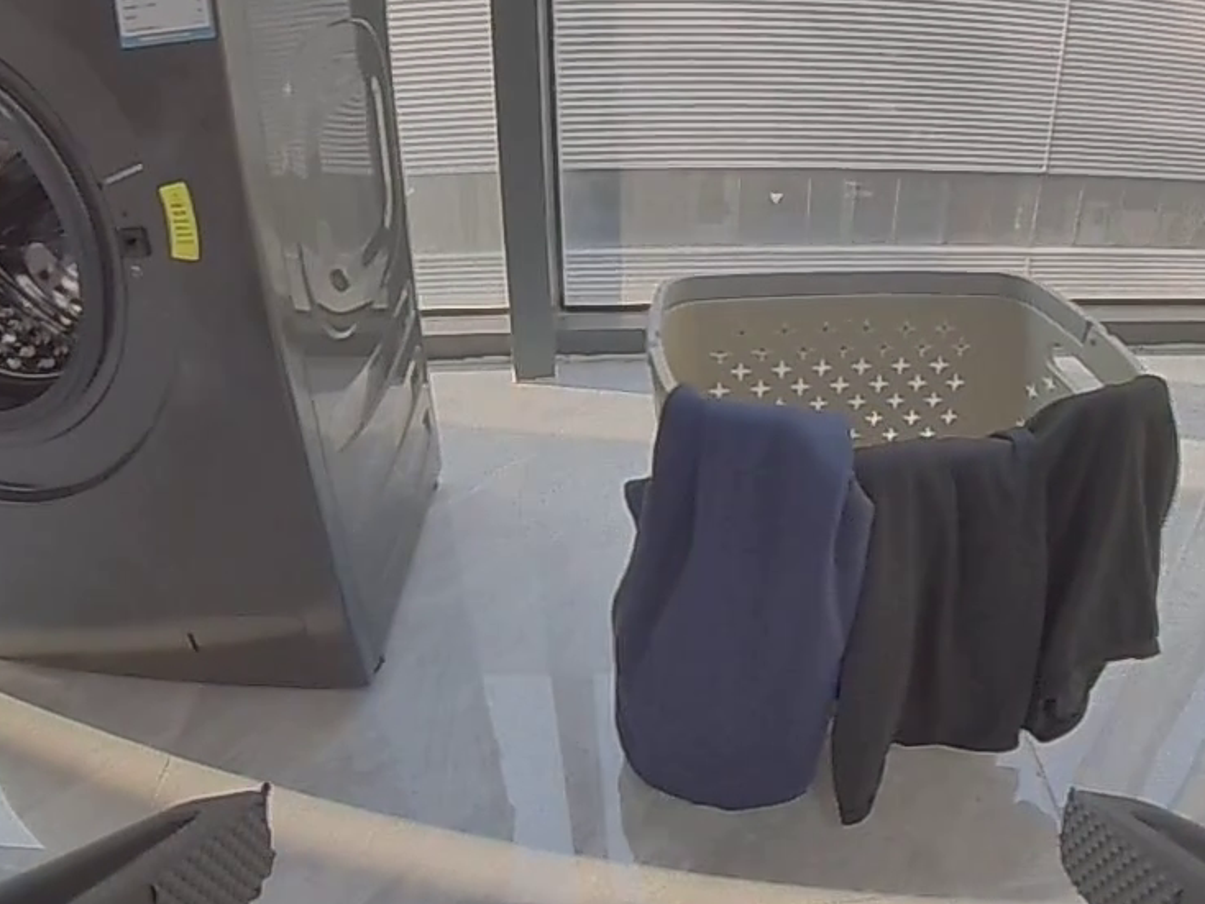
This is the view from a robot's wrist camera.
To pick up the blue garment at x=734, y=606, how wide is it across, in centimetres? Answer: For the blue garment at x=734, y=606, the width is 16.6 centimetres.
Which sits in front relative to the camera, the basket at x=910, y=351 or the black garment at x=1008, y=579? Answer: Of the basket at x=910, y=351 and the black garment at x=1008, y=579, the lower depth value goes to the black garment.
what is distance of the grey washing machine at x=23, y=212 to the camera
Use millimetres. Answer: The grey washing machine at x=23, y=212 appears at a camera distance of 662 millimetres.
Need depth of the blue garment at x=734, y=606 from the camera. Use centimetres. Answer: Relative to the camera, the blue garment at x=734, y=606 sits at a depth of 57.0 centimetres.
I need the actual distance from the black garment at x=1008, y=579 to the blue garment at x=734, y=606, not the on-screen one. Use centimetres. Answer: Measured in 3D, the distance from the black garment at x=1008, y=579 to the blue garment at x=734, y=606 is 20.2 centimetres.
